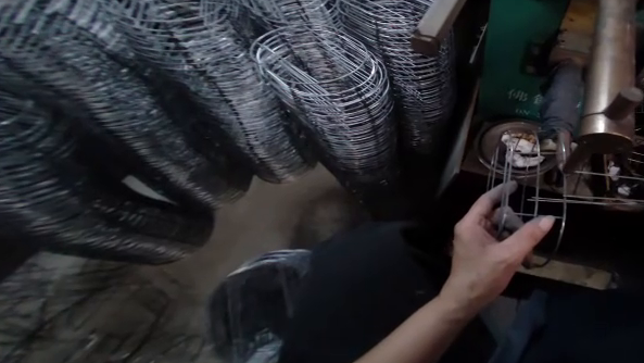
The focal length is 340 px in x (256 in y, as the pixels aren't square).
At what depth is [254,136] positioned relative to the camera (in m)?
0.96

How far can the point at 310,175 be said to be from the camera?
123.2 centimetres

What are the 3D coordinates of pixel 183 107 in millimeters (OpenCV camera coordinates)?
(-269, -215, 930)

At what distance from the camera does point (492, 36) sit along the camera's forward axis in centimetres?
53.3

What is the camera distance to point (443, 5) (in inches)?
12.92

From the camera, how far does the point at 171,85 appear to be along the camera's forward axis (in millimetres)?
826

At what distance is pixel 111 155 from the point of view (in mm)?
953

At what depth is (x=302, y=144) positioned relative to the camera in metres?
1.06

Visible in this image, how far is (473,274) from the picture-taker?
31.1cm

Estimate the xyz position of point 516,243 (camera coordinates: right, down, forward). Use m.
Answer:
(0.160, 0.083, 0.299)

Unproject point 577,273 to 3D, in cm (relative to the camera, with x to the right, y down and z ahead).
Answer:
(54.6, 31.7, 72.9)

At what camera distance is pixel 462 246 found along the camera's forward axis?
32.4 centimetres

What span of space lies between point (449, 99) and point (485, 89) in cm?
13.5

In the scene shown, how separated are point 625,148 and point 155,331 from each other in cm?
116.3
